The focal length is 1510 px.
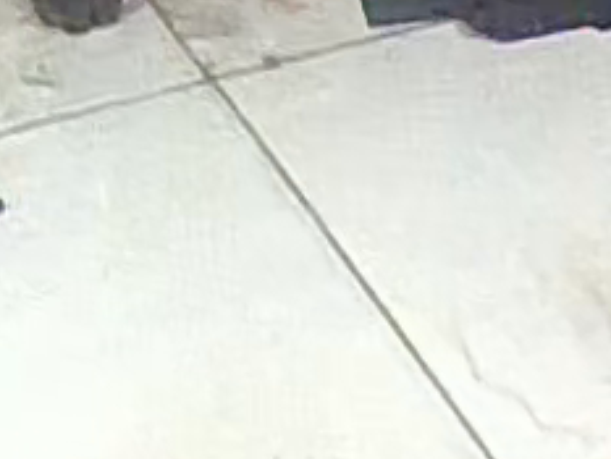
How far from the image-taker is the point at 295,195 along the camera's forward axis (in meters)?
0.711

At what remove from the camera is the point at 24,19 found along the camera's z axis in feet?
2.895

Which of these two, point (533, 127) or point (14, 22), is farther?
point (14, 22)

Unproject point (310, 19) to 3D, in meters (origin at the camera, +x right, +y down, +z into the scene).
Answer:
(0.003, -0.121, 0.872)

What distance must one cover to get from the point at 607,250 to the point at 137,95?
278 mm

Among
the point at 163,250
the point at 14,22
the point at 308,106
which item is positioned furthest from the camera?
the point at 14,22

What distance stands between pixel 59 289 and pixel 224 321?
0.267 ft

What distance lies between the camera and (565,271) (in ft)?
2.147

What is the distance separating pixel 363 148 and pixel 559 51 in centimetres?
14.0

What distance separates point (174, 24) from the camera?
0.877 meters

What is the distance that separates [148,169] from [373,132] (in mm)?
113

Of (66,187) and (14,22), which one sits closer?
(66,187)

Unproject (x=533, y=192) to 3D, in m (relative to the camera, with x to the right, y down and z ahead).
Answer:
(0.104, -0.017, 0.697)

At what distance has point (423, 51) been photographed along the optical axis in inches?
32.40

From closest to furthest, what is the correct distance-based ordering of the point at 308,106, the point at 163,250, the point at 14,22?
the point at 163,250
the point at 308,106
the point at 14,22

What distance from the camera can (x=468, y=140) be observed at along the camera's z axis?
73.3 cm

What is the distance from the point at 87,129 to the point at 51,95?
0.044 metres

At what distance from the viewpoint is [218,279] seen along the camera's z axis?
71.2cm

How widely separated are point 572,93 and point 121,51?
25.4cm

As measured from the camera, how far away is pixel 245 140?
750 millimetres

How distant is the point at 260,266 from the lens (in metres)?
0.704

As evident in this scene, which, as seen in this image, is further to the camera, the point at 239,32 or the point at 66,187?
the point at 239,32

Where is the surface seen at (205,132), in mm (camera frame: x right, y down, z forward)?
(-50, -49, 758)
